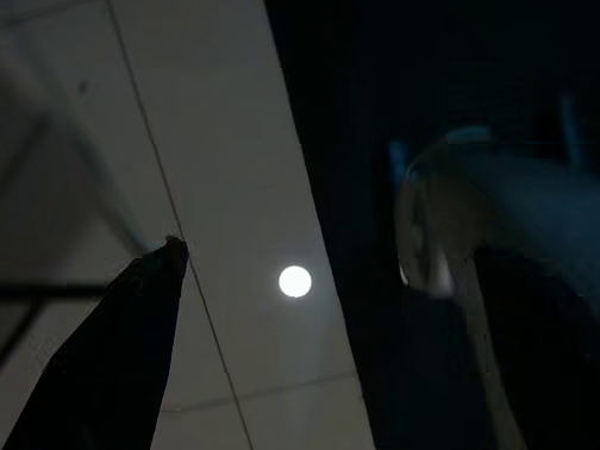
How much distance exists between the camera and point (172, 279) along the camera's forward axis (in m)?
0.098

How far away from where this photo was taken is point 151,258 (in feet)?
0.313

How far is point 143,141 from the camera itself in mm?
610

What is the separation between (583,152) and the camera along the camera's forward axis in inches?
18.83

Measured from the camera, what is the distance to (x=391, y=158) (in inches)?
20.80

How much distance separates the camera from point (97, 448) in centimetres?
6.7

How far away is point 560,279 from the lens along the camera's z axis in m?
0.087

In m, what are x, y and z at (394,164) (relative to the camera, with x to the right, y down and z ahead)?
(0.105, -0.067, 0.528)

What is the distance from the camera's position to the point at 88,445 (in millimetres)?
65

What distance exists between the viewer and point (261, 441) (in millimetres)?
720
